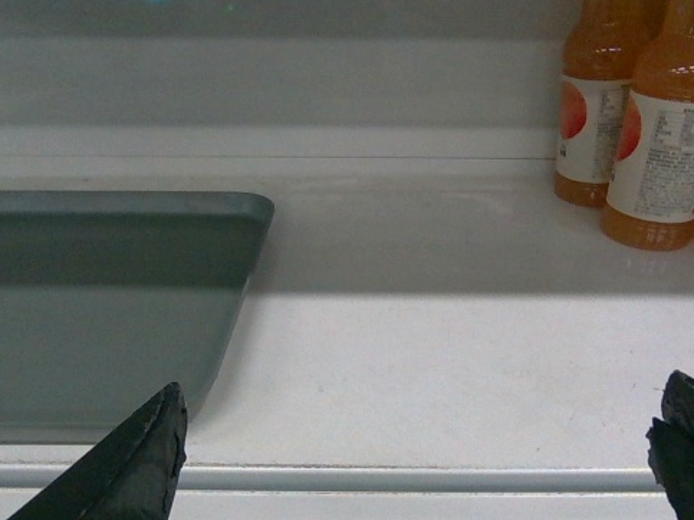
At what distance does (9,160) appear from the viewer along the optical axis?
1.816 ft

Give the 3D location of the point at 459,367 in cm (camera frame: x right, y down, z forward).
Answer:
(5.9, 5.7, 30.0)

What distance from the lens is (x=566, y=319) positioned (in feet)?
1.111

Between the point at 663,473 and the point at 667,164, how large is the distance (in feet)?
1.107

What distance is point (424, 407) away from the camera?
0.899 feet

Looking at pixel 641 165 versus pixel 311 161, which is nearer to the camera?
pixel 641 165

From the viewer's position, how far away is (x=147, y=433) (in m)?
0.084

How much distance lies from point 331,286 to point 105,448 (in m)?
0.295

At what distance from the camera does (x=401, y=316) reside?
34.4 centimetres

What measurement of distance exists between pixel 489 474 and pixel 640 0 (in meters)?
0.350

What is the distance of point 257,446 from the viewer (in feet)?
0.837

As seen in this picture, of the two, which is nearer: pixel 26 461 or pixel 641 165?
pixel 26 461

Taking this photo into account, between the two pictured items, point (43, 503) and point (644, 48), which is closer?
point (43, 503)

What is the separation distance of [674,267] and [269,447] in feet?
0.997

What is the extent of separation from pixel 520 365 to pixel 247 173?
336 mm

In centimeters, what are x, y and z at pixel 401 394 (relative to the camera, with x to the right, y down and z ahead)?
(2.7, 6.7, 28.3)

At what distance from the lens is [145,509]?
0.274ft

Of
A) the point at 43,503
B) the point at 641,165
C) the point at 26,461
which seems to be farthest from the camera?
the point at 641,165

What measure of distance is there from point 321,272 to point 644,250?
0.235 m

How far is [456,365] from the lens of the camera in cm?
30.2

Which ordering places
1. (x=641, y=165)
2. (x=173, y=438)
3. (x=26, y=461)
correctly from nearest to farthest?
1. (x=173, y=438)
2. (x=26, y=461)
3. (x=641, y=165)

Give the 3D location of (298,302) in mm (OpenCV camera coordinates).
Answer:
(-30, 27, 359)

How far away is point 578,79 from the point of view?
17.03 inches
